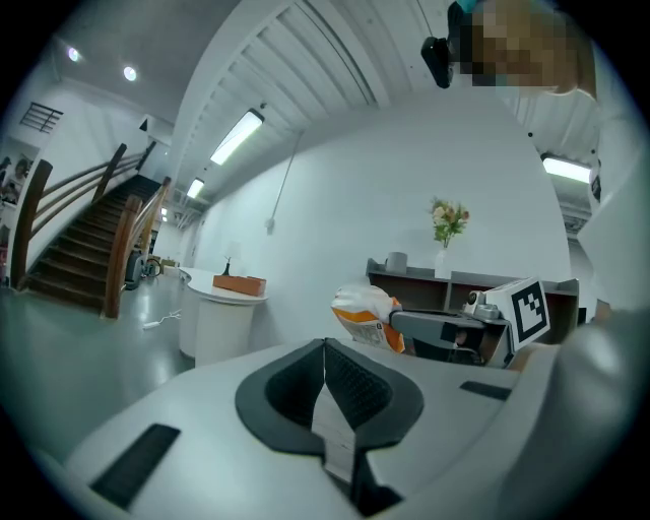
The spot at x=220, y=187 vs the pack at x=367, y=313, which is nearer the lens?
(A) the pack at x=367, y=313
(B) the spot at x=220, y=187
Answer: A
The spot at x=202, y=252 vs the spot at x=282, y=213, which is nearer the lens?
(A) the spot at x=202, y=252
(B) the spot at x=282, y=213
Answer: B
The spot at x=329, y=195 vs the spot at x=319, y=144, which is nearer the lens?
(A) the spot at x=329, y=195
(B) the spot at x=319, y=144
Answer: A
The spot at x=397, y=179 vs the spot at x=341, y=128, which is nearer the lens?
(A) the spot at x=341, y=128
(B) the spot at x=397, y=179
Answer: B
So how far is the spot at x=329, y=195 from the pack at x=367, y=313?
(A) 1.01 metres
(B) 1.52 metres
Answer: A
